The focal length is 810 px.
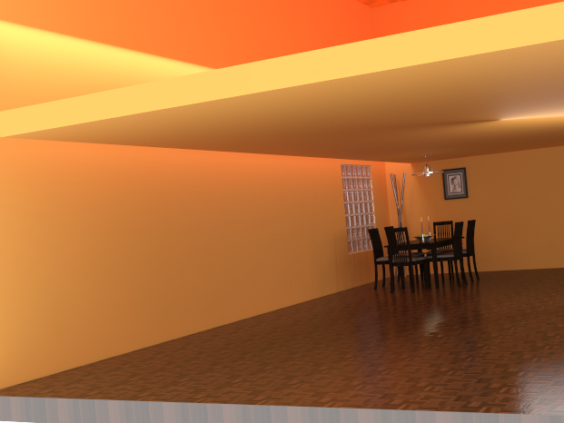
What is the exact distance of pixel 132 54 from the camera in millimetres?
7286

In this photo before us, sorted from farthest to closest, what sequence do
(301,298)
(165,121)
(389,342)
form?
(301,298)
(389,342)
(165,121)

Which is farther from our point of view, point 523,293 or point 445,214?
point 445,214

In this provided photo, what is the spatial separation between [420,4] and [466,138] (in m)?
4.31

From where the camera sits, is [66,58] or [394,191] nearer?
[66,58]

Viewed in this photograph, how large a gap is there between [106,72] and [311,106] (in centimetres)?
255

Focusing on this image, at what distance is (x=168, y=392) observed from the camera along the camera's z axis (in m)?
5.03

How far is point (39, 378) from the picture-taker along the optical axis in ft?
19.7

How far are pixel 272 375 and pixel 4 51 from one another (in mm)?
3077

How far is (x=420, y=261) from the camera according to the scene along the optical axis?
996 cm

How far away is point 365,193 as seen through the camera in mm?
11816

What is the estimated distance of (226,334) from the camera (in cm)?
747

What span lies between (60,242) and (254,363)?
1.83m

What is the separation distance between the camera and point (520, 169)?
37.9 feet

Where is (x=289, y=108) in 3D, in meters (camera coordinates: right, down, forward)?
(0.05, -0.65, 5.12)

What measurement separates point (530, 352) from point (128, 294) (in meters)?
3.43

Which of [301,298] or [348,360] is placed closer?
[348,360]

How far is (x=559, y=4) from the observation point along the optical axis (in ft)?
11.9

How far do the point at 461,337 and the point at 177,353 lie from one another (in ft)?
7.50

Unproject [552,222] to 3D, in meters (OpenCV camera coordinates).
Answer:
(3.84, 0.16, 11.36)

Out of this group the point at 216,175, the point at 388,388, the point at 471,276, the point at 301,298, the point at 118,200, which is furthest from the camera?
the point at 471,276

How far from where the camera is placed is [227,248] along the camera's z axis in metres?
8.39

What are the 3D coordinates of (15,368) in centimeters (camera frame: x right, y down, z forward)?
(-191, 113, 582)
